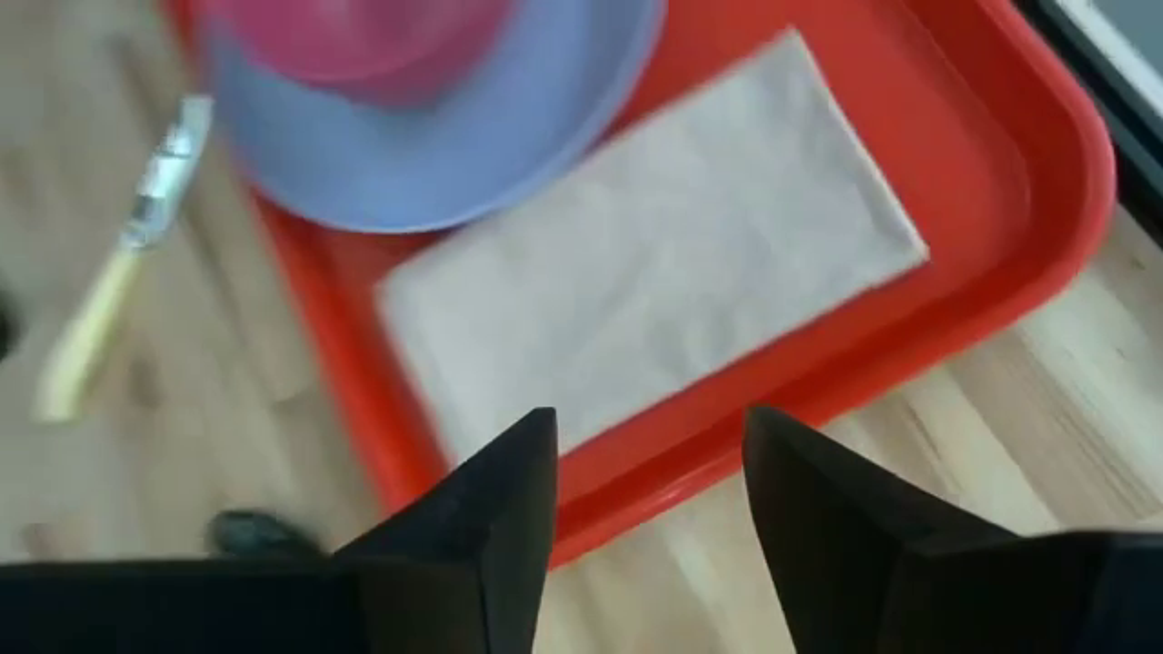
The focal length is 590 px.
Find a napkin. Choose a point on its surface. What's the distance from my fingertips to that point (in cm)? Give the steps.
Where the fingertips would meet: at (648, 431), depth ≈ 10.9 cm
Napkin: at (635, 289), depth ≈ 28.1 cm
Forward = object depth - fingertip depth = 28.1 - 10.9 = 17.2 cm
Right of the fingertips ≈ 1.0 cm
Down from the fingertips ≈ -3.8 cm
Total distance = √(forward² + right² + down²) = √(17.2² + 1.0² + (-3.8)²) = 17.6 cm
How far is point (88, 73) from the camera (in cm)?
38.6
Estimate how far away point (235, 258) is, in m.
0.344
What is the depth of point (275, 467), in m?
0.319
